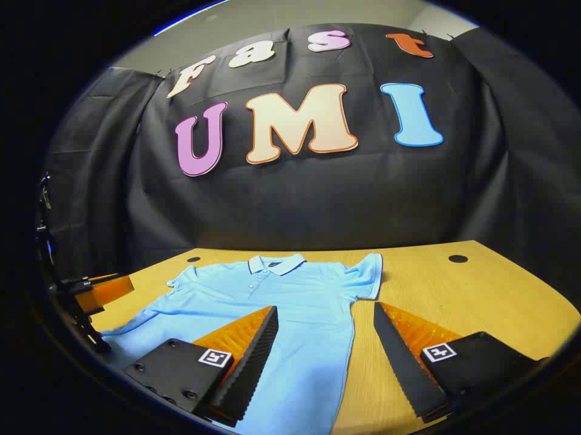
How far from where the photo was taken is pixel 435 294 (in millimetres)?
245

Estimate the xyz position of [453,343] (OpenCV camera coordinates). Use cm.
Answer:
(7.6, 7.3, 4.9)

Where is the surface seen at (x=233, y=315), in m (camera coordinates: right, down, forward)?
(-0.110, 0.193, 0.292)

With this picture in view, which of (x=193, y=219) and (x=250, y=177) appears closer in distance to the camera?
(x=250, y=177)

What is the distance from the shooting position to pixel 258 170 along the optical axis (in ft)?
2.055

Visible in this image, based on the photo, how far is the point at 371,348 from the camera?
0.174 metres

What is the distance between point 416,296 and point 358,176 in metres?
0.408

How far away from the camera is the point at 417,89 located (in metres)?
0.413

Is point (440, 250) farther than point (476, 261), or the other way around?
point (440, 250)

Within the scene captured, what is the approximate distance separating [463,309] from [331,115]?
0.665m

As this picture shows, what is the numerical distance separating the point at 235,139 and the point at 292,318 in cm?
64.1

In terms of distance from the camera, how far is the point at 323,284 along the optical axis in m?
0.378

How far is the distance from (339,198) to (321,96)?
41.0 centimetres

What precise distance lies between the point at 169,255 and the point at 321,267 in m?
0.764

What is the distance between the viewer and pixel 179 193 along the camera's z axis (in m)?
0.715

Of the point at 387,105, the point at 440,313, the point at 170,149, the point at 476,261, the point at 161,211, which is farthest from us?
the point at 161,211

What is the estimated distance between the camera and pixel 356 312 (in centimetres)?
26.2

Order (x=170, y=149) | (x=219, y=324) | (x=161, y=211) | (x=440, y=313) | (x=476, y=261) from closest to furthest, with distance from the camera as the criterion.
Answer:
(x=440, y=313)
(x=219, y=324)
(x=476, y=261)
(x=170, y=149)
(x=161, y=211)

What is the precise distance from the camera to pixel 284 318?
27.7cm

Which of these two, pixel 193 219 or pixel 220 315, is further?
pixel 193 219

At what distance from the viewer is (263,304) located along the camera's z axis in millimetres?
329

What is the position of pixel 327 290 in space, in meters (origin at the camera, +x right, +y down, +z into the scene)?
(0.068, 0.165, 0.354)

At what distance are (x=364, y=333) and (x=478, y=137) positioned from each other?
74.6 centimetres
